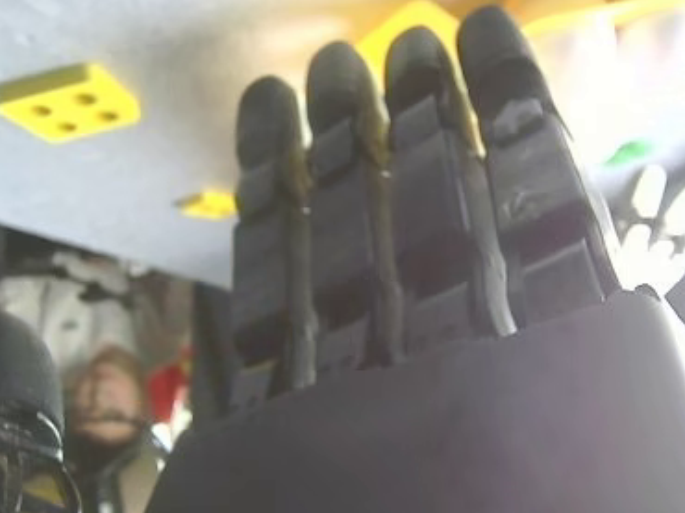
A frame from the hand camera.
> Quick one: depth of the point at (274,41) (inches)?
9.1 inches.
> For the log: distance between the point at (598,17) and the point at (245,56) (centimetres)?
12.8 centimetres.
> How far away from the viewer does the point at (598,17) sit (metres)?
0.217 metres.
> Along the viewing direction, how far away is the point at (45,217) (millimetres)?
342 millimetres.
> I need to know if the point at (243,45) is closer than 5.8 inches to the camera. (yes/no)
No.
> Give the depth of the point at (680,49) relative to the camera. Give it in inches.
9.0 inches.
